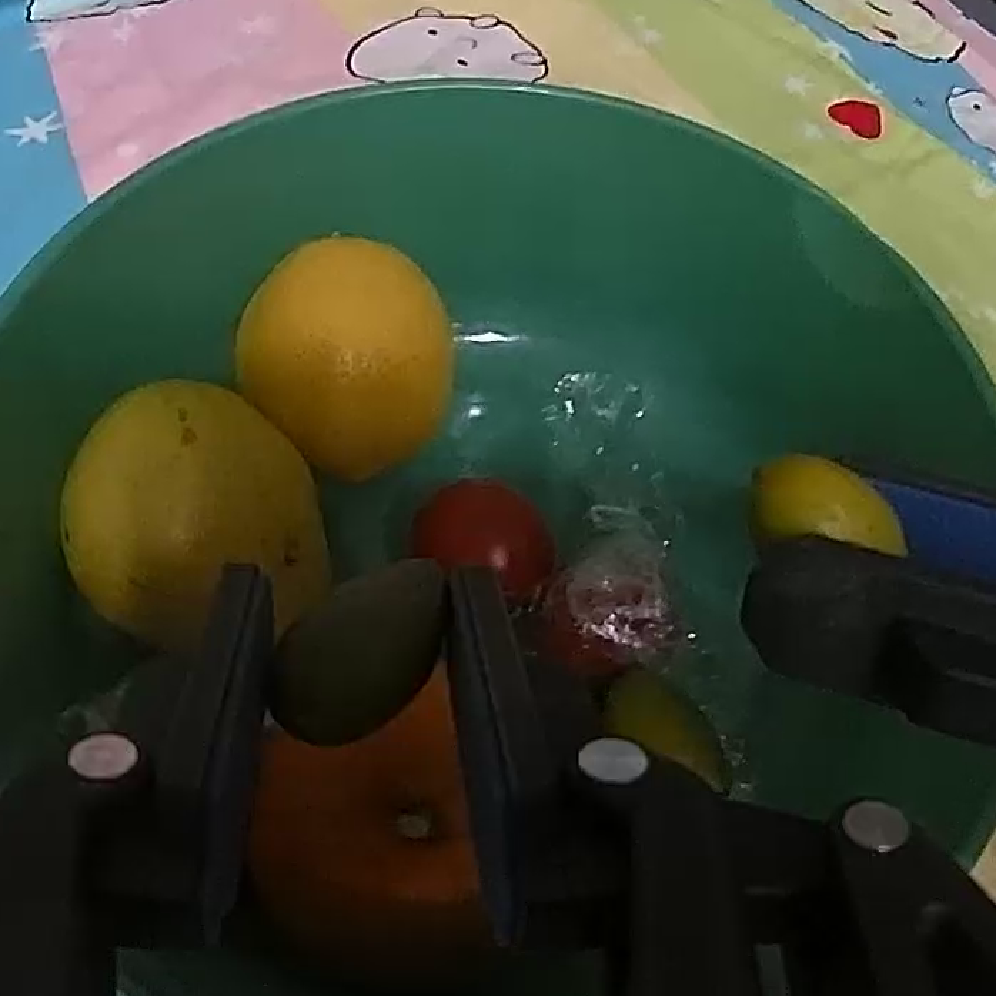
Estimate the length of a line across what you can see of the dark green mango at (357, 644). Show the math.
Actual span ≈ 1.8 cm
Edge pixels: (322, 601), (406, 704)
Apparent span = √((406 − 322)² + (704 − 601)²) = 133 px
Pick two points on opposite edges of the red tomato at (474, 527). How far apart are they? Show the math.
Actual span ≈ 3.2 cm
Edge pixels: (426, 502), (554, 569)
Apparent span = √((554 − 426)² + (569 − 502)²) = 144 px
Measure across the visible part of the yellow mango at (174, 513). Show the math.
Actual span ≈ 5.3 cm
Edge pixels: (58, 533), (317, 489)
Apparent span = √((317 − 58)² + (533 − 489)²) = 263 px
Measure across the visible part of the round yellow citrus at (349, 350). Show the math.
Actual span ≈ 5.6 cm
Edge pixels: (271, 268), (434, 440)
Apparent span = √((434 − 271)² + (440 − 268)²) = 237 px
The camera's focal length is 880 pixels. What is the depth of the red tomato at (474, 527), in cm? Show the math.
Depth = focal length × actual span ÷ apparent span = 880 × 3.2 ÷ 144 = 19.6 cm
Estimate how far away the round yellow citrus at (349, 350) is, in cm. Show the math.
Depth = focal length × actual span ÷ apparent span = 880 × 5.6 ÷ 237 = 20.8 cm
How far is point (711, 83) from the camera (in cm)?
34.0
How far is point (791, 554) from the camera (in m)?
0.095
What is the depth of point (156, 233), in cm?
18.5
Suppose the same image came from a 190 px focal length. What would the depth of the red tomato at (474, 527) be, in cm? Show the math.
Depth = focal length × actual span ÷ apparent span = 190 × 3.2 ÷ 144 = 4.2 cm
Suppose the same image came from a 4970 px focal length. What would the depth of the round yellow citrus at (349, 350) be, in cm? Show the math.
Depth = focal length × actual span ÷ apparent span = 4970 × 5.6 ÷ 237 = 117.4 cm
